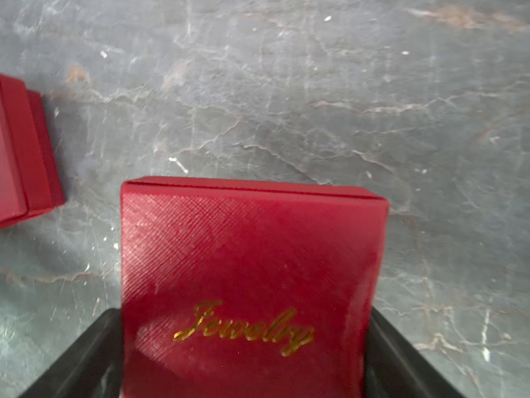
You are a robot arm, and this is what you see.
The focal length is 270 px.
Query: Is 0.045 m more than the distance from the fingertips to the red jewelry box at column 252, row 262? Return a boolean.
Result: true
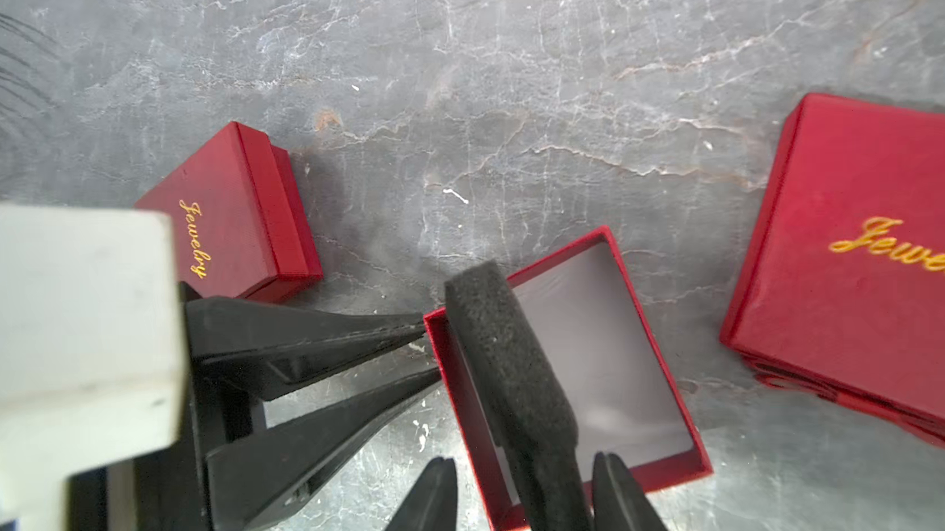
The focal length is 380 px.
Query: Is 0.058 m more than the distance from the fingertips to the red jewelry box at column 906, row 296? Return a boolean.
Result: false
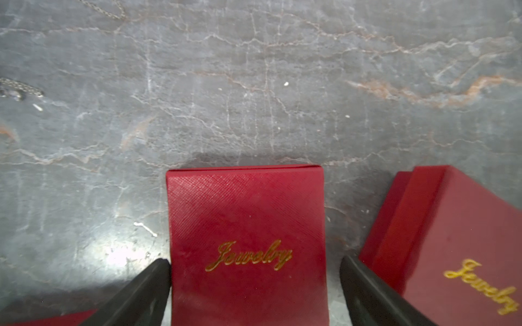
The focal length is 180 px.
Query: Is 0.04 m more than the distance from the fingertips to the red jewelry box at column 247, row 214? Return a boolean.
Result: true
